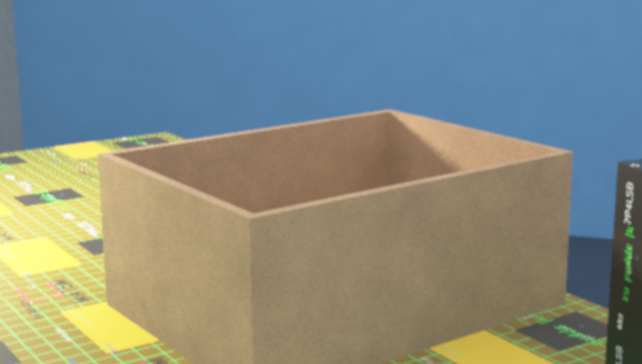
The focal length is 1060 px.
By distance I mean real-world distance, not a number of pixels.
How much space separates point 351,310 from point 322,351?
4.6 centimetres

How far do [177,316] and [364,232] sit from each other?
0.206 metres

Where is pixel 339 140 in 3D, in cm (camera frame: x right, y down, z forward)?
(2.3, -5.1, 129.8)

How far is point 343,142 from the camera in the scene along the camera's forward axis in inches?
51.28

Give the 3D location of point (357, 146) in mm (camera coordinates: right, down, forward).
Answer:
(45, -44, 1317)

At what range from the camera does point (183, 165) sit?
117.6cm

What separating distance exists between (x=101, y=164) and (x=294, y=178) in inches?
9.84

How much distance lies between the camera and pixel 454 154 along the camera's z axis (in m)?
1.250

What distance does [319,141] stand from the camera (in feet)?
4.199

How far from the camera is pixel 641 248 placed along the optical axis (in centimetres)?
88.5

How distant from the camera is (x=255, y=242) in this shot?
89.7 cm

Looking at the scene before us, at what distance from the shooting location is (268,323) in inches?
36.31

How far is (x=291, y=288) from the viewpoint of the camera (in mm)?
930

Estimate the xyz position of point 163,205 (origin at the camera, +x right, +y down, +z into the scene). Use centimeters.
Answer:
(-15.1, 2.3, 101.6)

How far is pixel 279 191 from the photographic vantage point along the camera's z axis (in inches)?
49.61
